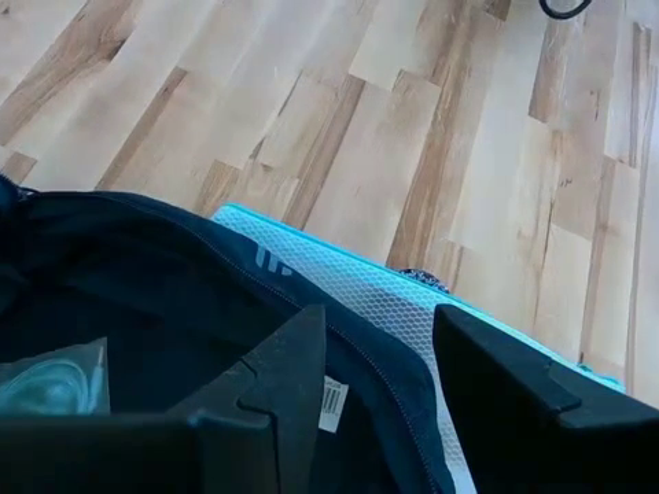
> Given the gripper's current pointing direction, how far ahead of the fingertips is the pale teal packet near (39, 384)? Give it in inches. No need to be exact.
Roughly 5 inches.
> how much do we translate the arm in the plane perpendicular to the gripper's axis to target the pale teal packet near (39, 384)
Give it in inches. No need to be exact.
The offset is 8 inches left and 4 inches down.
